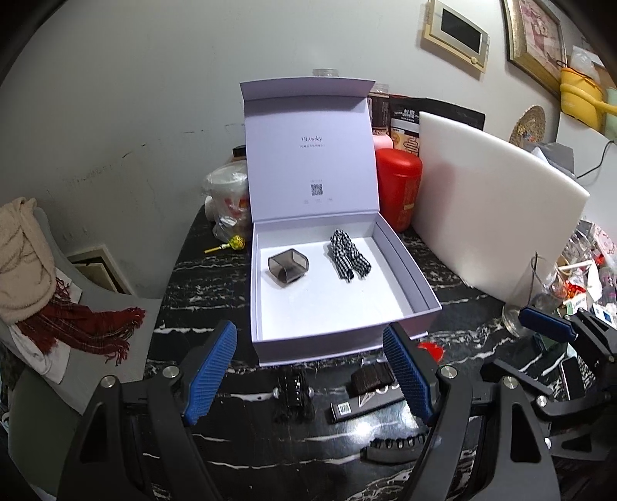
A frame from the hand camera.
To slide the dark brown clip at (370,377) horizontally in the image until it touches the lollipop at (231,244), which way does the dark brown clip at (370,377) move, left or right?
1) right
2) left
2)

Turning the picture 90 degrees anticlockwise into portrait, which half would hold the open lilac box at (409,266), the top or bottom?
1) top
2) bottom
1)

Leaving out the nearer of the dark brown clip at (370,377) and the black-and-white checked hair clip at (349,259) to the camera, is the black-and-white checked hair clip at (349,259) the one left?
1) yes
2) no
1)

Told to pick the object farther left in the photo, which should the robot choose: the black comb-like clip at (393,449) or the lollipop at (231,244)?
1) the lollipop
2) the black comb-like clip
1)

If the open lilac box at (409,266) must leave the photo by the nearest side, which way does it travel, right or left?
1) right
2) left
1)

